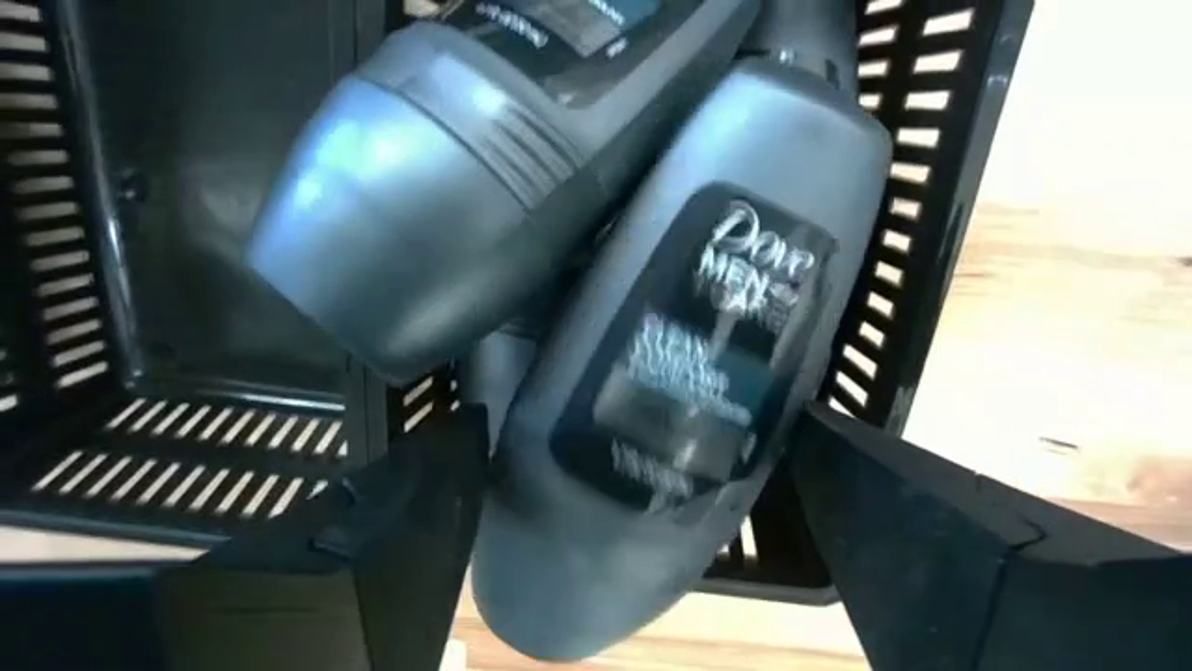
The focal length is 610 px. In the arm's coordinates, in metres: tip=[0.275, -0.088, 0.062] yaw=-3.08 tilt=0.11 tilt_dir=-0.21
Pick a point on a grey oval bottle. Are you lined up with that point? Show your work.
Grey oval bottle: pixel (663, 373)
Spot straight below the gripper: (651, 437)
Gap right in the picture ≈ 0.001 m
Gap up in the picture ≈ 0.020 m
Picture right, in the arm's axes = (cos(yaw), sin(yaw)) = (cos(-3.08), sin(-3.08)) = (-0.998, -0.062)
Picture up, in the arm's axes = (-sin(yaw), cos(yaw)) = (0.062, -0.998)
Move = gap right · picture right + gap up · picture up = 0.001 · (-0.998, -0.062) + 0.020 · (0.062, -0.998) = (0.000, -0.020) m
Target = tip + move = (0.275, -0.088) + (0.000, -0.020) = (0.275, -0.108) m
Length of the move = √(0.000² + (-0.020)²) = 0.02000 m
Lined up (within 0.02 m)? 0.02000 ≥ 0.02, so no
